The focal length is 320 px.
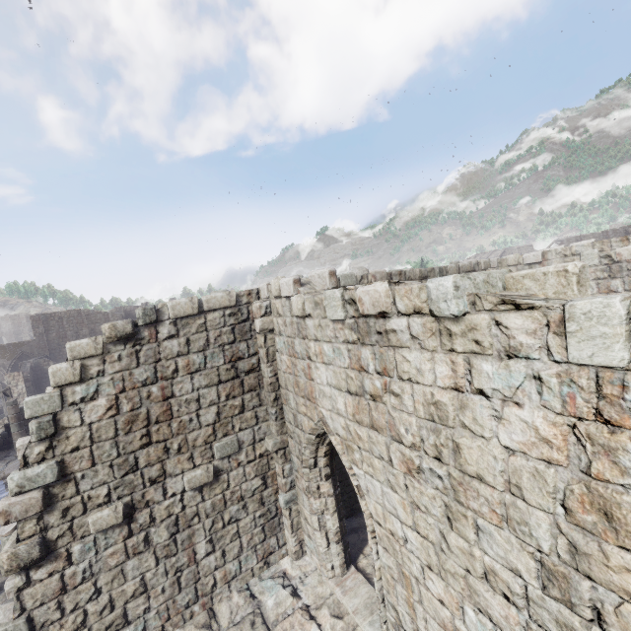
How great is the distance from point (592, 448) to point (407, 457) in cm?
209

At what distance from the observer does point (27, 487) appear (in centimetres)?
556

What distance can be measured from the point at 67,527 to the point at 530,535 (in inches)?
295

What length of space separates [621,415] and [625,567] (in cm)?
111

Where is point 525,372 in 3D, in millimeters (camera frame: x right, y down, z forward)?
(1754, 474, 2641)

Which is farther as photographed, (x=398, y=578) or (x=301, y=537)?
(x=301, y=537)

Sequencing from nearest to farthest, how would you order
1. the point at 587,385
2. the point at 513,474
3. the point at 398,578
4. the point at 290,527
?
the point at 587,385 → the point at 513,474 → the point at 398,578 → the point at 290,527

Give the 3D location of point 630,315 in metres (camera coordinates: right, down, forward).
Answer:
(2.04, 0.00, 2.04)

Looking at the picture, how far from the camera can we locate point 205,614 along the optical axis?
274 inches

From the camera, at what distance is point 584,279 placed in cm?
261

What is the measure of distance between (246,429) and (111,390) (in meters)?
2.98

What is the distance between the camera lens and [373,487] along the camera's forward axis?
492 centimetres

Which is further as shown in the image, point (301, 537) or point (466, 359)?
point (301, 537)

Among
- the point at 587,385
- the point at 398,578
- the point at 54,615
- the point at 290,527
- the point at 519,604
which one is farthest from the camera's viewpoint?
the point at 290,527

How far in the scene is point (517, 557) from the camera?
297 centimetres

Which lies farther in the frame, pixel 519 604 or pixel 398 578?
pixel 398 578

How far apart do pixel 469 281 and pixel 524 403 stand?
1162 mm

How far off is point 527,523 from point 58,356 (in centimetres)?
5890

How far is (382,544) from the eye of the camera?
16.7 ft

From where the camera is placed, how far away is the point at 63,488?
19.2 ft

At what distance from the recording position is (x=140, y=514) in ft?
21.3

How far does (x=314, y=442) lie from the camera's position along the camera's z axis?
251 inches

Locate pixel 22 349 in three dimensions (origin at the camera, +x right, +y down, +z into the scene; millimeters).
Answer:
(-40819, 4734, 43906)
